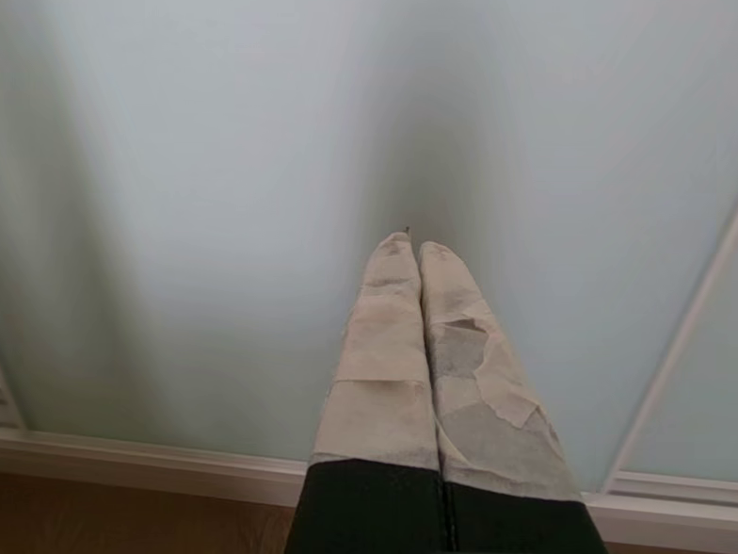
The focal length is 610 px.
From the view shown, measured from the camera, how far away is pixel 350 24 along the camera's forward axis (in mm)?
498

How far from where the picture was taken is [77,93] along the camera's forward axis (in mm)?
555

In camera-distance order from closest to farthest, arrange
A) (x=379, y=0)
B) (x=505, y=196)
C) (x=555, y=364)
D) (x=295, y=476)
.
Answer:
(x=379, y=0)
(x=505, y=196)
(x=555, y=364)
(x=295, y=476)

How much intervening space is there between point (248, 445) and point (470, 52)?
0.597 m

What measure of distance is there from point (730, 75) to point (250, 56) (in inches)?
15.71

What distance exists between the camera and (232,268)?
2.158 feet

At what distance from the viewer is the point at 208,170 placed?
589 mm

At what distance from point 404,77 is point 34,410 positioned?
69.8 centimetres

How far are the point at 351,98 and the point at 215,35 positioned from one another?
126 mm

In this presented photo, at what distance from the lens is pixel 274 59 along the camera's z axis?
0.521m

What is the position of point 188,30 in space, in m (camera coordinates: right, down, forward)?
(-0.153, -0.208, 0.513)

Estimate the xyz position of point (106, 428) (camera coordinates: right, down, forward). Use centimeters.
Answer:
(-37.7, 21.7, 85.0)

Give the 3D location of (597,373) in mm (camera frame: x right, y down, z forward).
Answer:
(267, 114, 710)

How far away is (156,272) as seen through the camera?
0.671m

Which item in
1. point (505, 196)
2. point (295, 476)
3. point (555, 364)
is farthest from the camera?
point (295, 476)

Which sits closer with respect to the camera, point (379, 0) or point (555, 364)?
point (379, 0)

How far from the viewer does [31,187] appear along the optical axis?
0.620m

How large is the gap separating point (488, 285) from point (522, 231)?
0.237 feet

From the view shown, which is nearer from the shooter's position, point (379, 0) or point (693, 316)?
point (379, 0)

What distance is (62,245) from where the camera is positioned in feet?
2.171

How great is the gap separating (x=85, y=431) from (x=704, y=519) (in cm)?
89.2

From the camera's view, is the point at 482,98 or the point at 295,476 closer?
the point at 482,98

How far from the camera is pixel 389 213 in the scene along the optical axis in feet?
1.969
